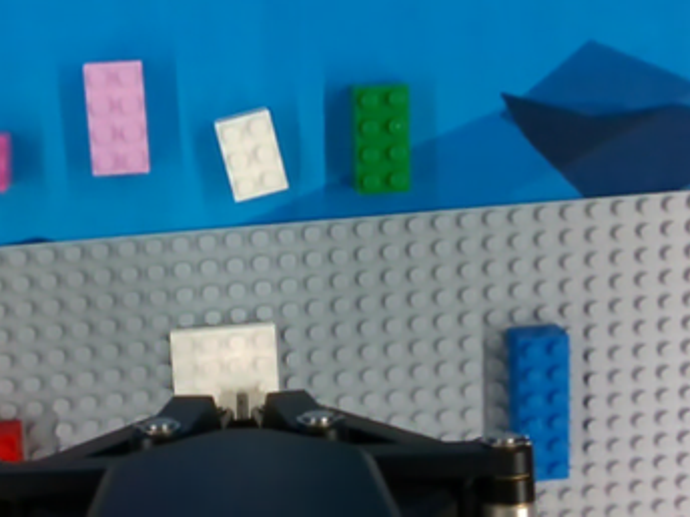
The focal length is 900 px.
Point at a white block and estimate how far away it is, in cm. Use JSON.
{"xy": [247, 135], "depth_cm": 26.0}
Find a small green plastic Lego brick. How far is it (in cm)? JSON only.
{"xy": [382, 103], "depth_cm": 26.3}
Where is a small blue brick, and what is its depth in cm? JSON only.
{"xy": [536, 343], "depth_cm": 27.4}
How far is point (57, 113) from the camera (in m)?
0.265
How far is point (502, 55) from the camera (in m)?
0.271
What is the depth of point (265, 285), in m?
0.277
